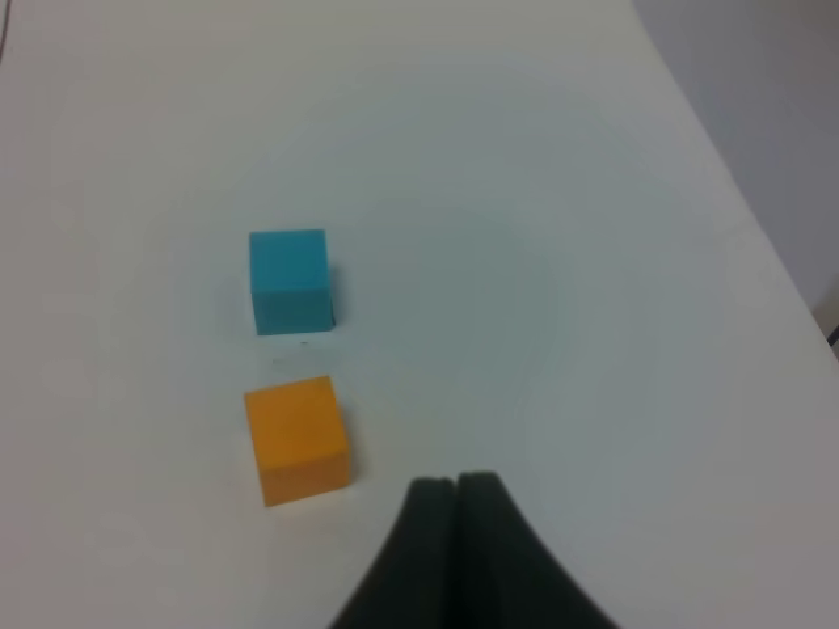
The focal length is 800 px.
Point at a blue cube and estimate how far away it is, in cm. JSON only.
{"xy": [290, 267], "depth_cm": 41.8}
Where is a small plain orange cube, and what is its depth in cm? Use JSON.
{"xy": [302, 446], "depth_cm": 35.3}
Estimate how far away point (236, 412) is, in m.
0.408
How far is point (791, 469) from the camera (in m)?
0.415
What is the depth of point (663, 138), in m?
0.575
